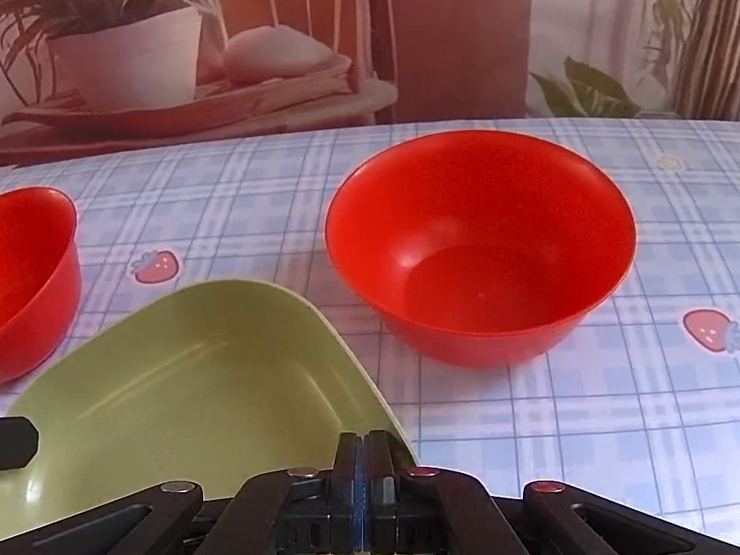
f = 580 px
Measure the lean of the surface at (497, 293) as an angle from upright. approx. 85 deg
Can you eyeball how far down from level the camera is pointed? approx. 45 deg
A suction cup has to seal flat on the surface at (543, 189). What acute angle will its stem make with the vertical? approx. 63 deg
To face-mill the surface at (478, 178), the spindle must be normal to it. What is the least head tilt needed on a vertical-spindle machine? approx. 64 deg
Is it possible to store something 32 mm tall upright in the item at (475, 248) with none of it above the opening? yes
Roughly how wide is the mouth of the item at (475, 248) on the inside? approx. 110 mm
